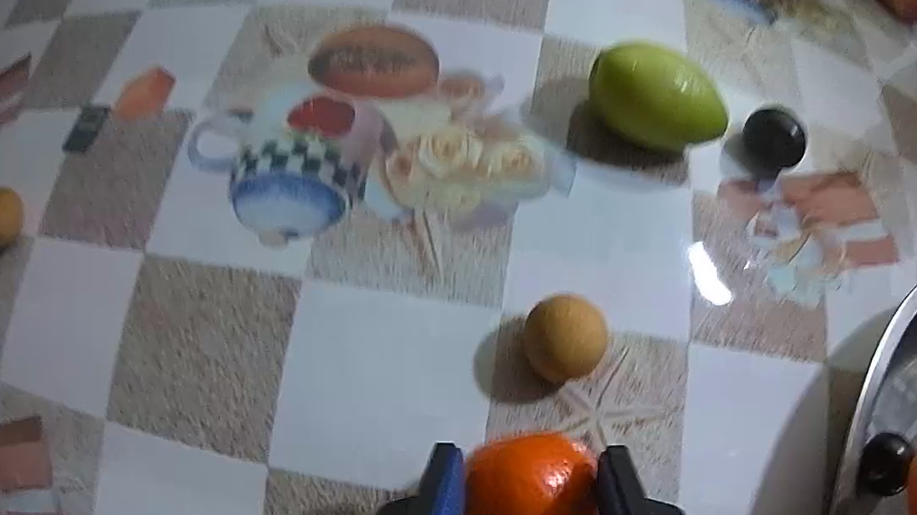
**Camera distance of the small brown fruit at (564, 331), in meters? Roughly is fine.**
~0.15 meters

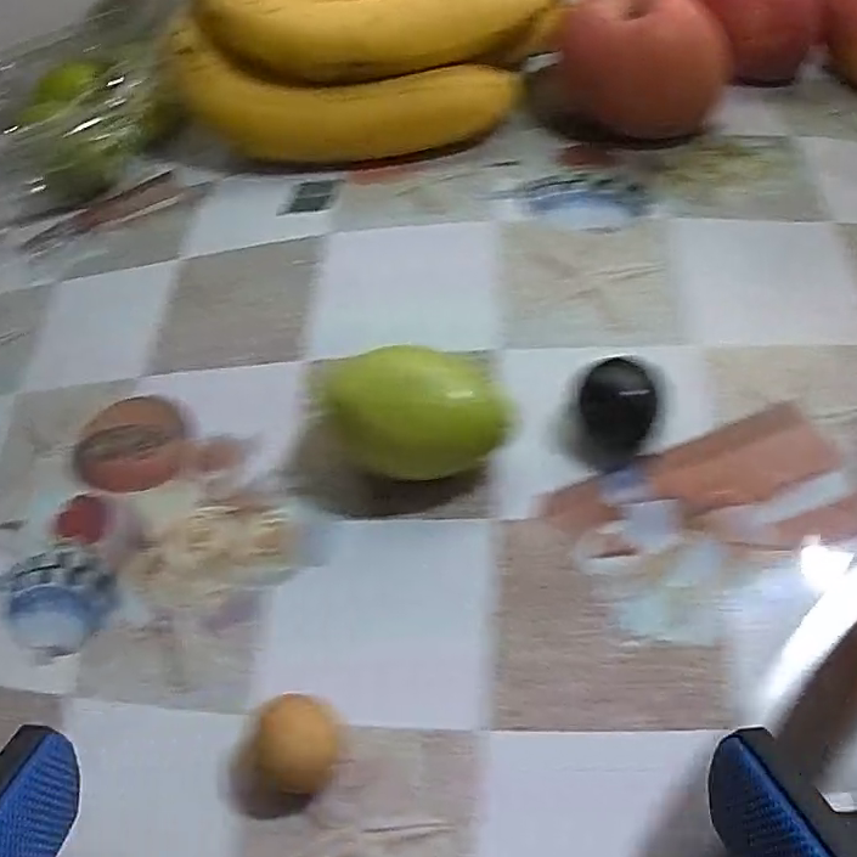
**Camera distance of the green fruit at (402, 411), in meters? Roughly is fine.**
~0.20 meters

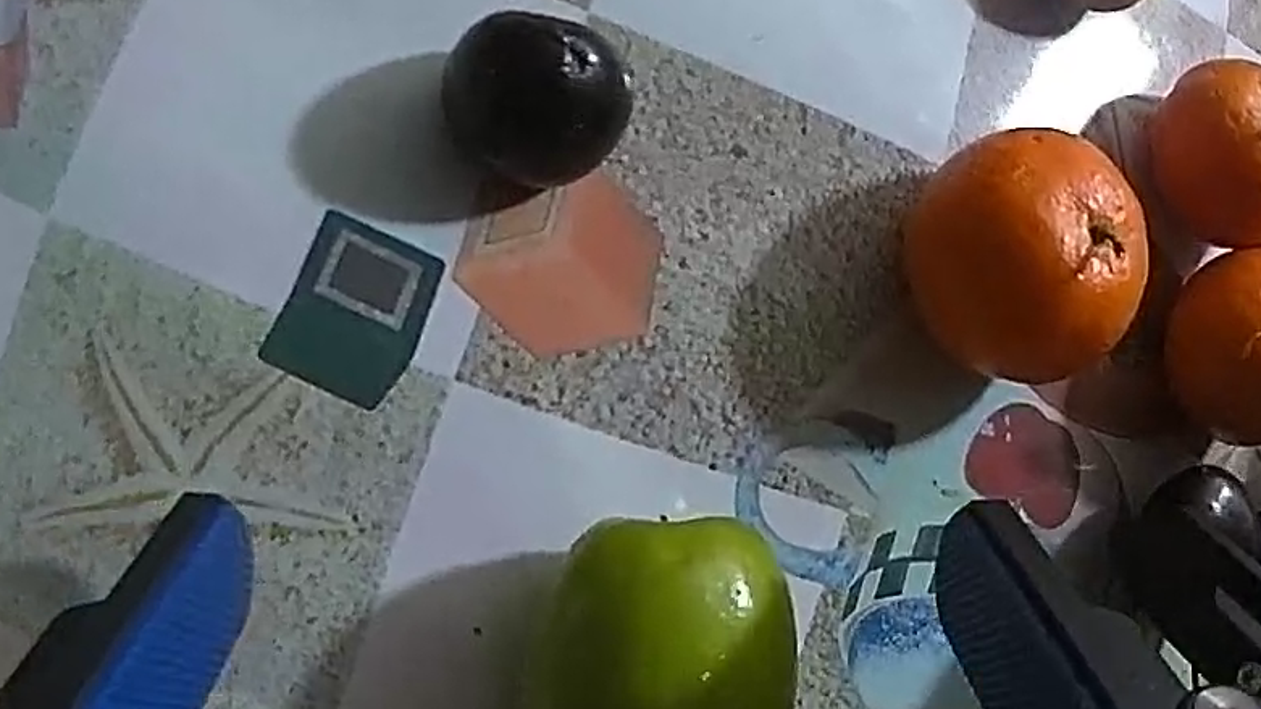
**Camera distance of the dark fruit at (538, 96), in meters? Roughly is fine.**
~0.13 meters

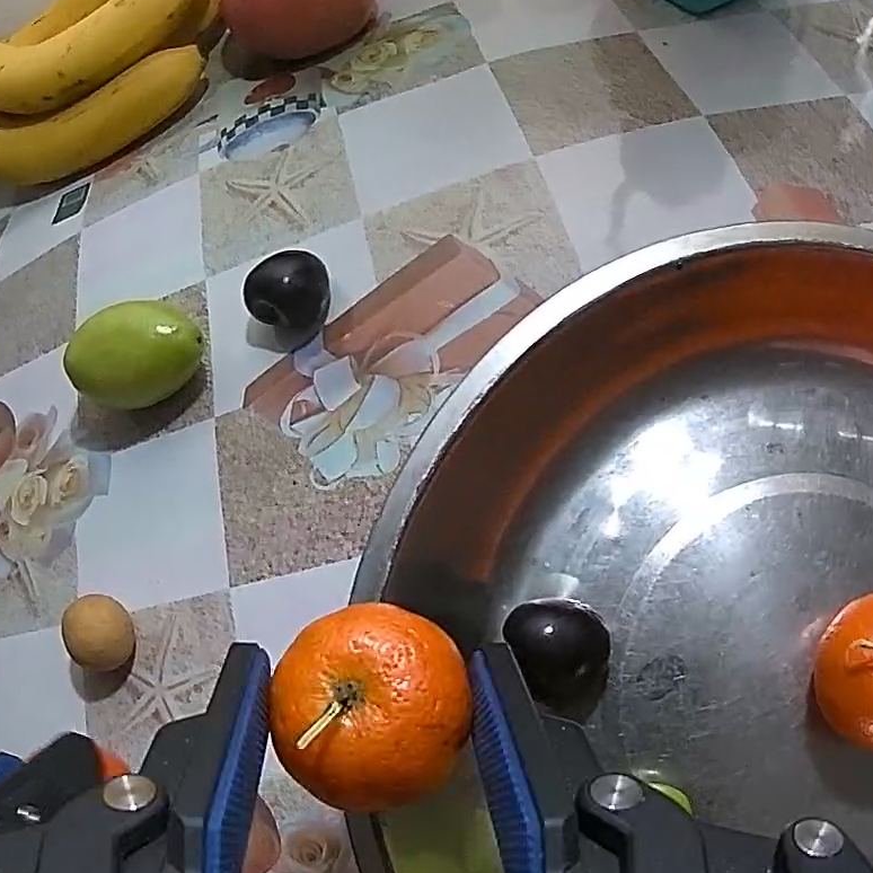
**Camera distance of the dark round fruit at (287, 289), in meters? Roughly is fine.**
~0.22 meters

